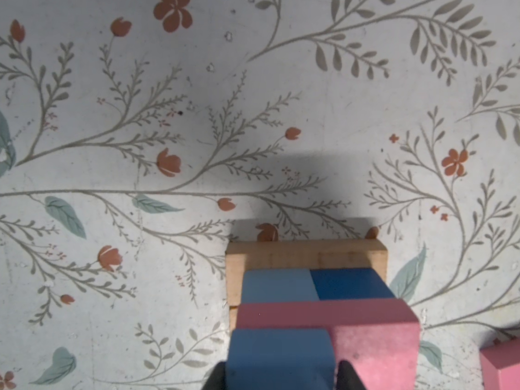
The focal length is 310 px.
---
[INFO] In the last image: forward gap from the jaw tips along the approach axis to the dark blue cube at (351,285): 38 mm
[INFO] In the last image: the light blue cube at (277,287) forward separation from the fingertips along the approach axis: 35 mm
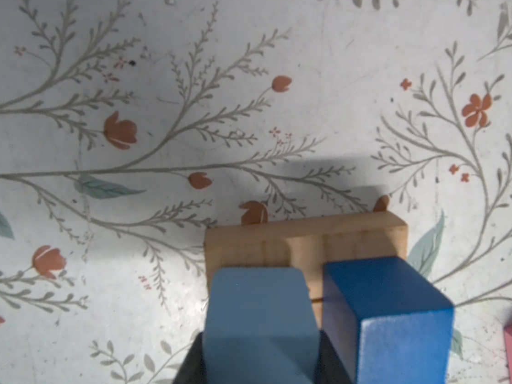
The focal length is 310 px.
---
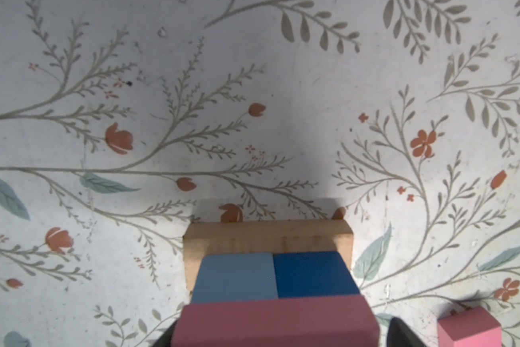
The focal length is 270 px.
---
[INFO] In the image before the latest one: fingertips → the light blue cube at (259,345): 18 mm
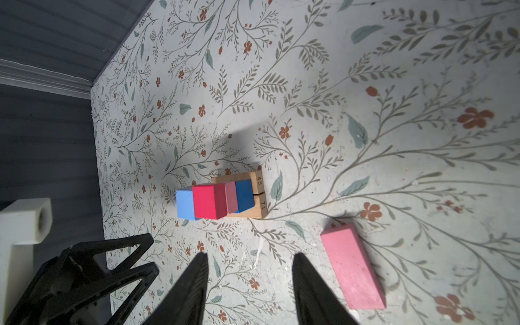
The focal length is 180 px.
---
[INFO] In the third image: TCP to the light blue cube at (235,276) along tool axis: 16 mm
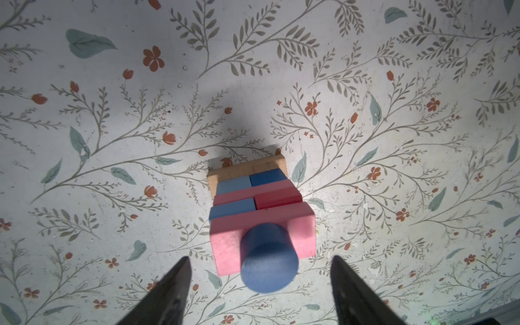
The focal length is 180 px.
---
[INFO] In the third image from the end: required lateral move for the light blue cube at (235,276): left
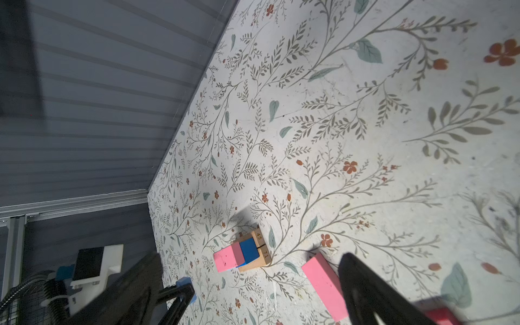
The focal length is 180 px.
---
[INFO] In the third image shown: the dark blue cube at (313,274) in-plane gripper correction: right 12 mm, up 9 mm
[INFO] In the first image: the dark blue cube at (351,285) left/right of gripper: right
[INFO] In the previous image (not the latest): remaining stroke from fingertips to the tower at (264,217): 22 mm
